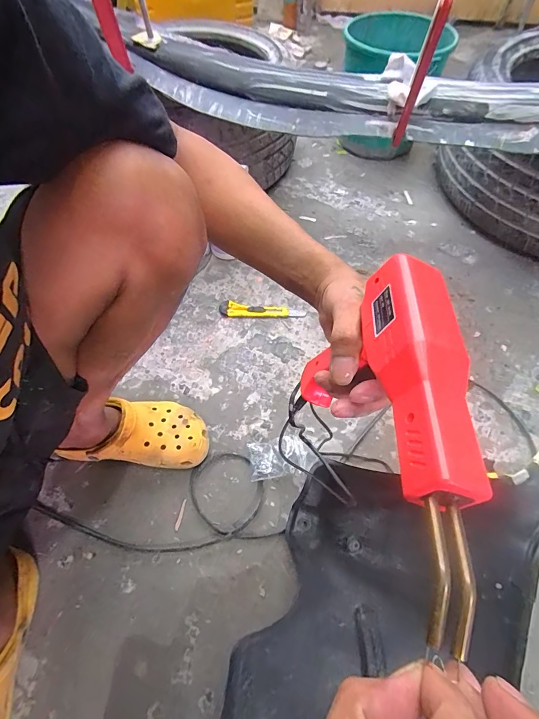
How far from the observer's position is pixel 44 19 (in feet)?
0.647

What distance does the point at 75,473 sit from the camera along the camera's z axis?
596mm

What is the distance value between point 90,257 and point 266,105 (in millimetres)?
511

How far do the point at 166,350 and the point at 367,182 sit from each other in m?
0.741

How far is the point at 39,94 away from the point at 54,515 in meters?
0.567

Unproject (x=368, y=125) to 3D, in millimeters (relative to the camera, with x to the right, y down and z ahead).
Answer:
(163, -388, 601)

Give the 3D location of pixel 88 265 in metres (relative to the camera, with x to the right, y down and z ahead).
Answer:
(-0.146, -0.076, 0.293)

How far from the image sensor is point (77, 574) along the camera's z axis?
1.712ft

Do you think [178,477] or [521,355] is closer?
[178,477]

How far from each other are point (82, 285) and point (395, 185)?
0.970m

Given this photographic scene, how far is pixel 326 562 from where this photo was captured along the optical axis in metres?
0.512

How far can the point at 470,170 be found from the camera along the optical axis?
837 millimetres

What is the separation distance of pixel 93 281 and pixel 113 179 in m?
0.084

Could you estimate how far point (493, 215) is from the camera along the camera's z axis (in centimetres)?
83.3

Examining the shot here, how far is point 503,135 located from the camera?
57.1 cm

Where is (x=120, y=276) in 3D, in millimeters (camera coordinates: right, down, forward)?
(-124, -69, 304)

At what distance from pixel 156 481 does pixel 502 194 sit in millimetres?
911

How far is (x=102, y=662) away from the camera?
0.470m

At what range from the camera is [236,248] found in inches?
14.98

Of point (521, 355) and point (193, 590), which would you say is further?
point (521, 355)

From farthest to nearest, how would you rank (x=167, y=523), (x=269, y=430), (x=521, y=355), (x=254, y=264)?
(x=521, y=355) → (x=269, y=430) → (x=167, y=523) → (x=254, y=264)

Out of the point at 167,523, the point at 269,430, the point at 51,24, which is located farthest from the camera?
the point at 269,430

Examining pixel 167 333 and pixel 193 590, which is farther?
pixel 167 333
